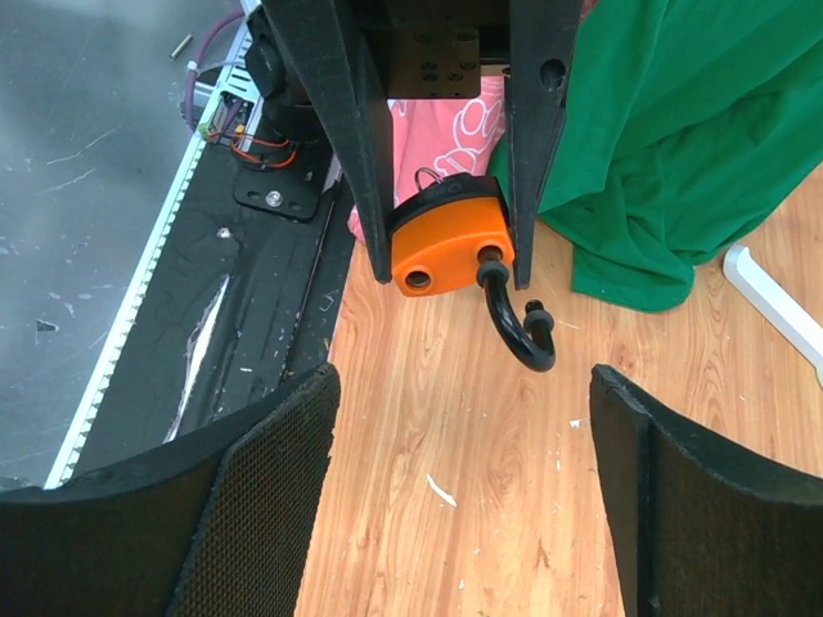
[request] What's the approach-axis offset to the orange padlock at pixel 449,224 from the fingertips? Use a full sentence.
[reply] Depth-wise, along the approach, the orange padlock at pixel 449,224 lies in front of the fingers by 6.2 centimeters.
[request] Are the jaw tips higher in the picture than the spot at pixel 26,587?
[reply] Yes.
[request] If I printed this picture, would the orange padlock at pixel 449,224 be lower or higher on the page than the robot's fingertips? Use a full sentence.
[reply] In the picture, the orange padlock at pixel 449,224 appears higher than the robot's fingertips.
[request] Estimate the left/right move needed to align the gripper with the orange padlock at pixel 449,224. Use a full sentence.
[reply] To be in line with the orange padlock at pixel 449,224, the fingertips should slide 0.7 centimeters to the left.
